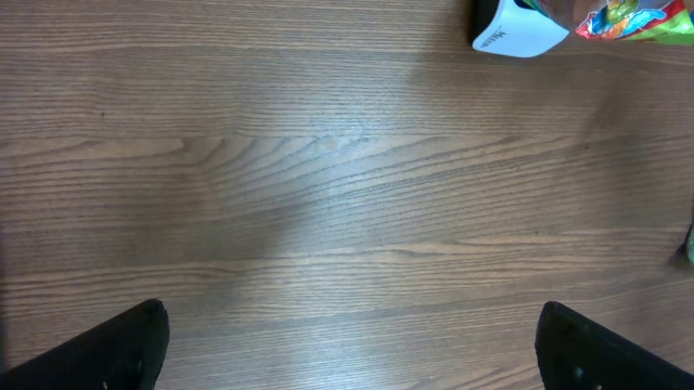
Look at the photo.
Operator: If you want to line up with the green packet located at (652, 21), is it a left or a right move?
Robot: right
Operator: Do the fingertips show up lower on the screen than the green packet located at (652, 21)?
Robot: yes
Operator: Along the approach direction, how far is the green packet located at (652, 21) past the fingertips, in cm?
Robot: 21.5
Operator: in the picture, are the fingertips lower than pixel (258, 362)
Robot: no
